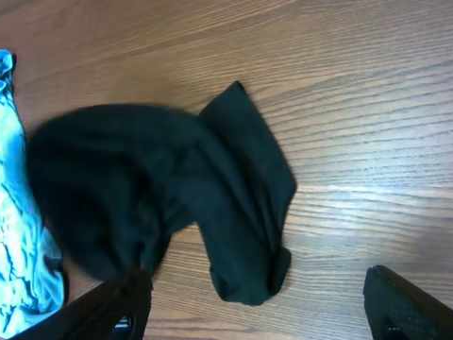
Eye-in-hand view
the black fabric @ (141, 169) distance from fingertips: 365 mm
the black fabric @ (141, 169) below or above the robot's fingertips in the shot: above
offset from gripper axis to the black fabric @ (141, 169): left: 162 mm; down: 105 mm
